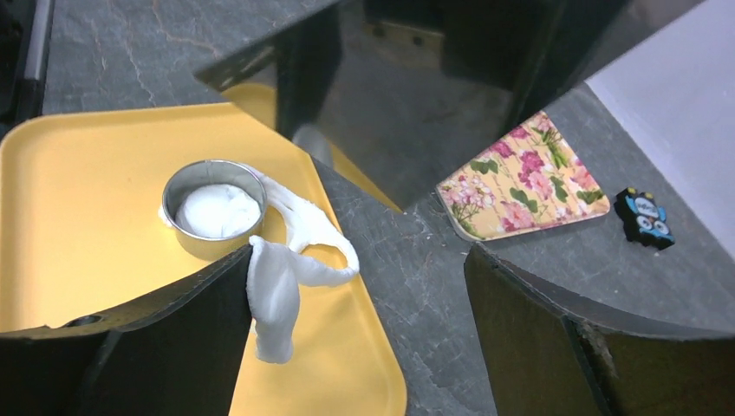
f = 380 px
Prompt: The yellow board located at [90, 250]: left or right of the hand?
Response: Left

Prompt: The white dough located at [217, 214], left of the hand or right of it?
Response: Left

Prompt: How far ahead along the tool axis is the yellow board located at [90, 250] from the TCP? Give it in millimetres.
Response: About 59 mm

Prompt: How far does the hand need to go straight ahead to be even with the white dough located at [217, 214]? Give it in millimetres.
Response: About 93 mm

